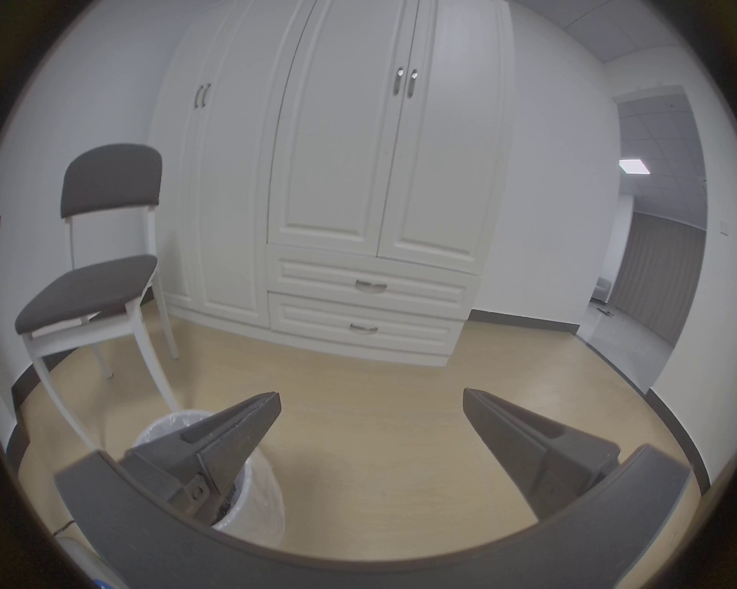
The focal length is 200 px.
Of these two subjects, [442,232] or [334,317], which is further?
[334,317]

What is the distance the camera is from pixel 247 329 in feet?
2.717

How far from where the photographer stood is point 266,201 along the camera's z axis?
1.995 ft

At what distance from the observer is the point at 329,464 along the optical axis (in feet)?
1.375

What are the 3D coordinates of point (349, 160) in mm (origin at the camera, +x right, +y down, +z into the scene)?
(-61, -427, 558)

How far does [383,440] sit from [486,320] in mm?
1223

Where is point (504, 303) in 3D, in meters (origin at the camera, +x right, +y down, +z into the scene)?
(1.010, 0.062, 1.309)

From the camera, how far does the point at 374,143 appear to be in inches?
21.00

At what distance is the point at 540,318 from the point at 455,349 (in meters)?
1.029

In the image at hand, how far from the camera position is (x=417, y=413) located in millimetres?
615

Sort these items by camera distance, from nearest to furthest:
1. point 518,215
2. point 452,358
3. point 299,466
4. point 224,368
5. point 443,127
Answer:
1. point 299,466
2. point 443,127
3. point 224,368
4. point 452,358
5. point 518,215

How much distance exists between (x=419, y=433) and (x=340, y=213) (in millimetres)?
752

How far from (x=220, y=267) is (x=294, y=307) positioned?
0.365 meters

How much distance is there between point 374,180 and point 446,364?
830 mm

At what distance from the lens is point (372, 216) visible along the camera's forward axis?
62.4cm

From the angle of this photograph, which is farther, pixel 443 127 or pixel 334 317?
pixel 334 317

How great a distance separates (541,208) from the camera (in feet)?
3.388

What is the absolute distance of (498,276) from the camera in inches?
48.76

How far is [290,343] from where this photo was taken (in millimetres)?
842

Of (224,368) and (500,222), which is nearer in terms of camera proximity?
(224,368)

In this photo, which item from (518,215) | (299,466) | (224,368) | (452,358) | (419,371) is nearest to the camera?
(299,466)

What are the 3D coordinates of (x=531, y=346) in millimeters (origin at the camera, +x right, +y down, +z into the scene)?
(1123, 353, 1122)

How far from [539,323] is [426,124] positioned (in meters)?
1.715
